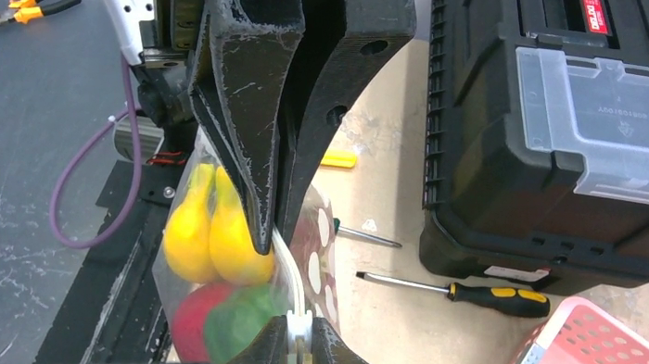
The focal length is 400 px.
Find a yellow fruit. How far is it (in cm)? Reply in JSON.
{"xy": [185, 236], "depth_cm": 26.2}
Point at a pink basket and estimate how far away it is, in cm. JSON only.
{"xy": [584, 345], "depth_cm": 38.6}
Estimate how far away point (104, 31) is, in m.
0.601
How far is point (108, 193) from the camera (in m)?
0.475
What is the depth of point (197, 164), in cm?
26.9
